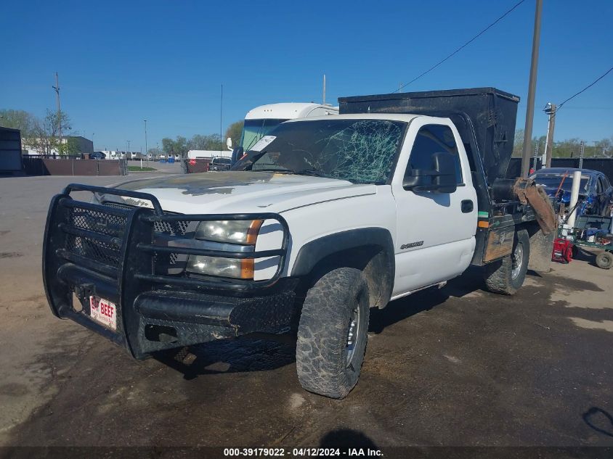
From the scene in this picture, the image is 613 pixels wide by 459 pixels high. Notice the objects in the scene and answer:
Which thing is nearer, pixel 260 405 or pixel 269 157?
pixel 260 405

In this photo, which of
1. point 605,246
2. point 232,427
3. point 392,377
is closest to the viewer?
point 232,427

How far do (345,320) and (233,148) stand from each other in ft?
38.7

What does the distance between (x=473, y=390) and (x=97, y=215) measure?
120 inches

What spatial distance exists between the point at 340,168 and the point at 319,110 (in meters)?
9.97

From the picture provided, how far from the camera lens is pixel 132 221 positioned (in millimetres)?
2966

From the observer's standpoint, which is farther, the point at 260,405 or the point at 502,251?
the point at 502,251

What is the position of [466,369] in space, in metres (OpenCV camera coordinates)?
(1.36, 1.19, 4.33)

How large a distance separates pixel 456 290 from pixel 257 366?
3.73 m

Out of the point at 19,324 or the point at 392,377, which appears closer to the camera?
the point at 392,377

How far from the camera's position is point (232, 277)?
3028mm

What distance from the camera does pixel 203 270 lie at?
10.2ft

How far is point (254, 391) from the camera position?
12.4 feet

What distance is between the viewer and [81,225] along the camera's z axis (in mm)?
3571

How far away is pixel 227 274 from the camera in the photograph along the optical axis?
9.96 feet

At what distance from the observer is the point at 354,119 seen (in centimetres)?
480

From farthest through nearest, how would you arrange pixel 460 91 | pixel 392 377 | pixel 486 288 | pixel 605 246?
pixel 605 246 > pixel 486 288 > pixel 460 91 > pixel 392 377

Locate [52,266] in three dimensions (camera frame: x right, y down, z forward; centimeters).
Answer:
(-179, 26, 360)

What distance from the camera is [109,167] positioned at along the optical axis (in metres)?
41.2

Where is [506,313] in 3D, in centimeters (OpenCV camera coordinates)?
(236, 100, 604)

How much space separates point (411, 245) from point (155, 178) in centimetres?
231

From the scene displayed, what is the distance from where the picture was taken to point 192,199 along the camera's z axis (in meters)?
3.31

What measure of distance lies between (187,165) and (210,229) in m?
23.1
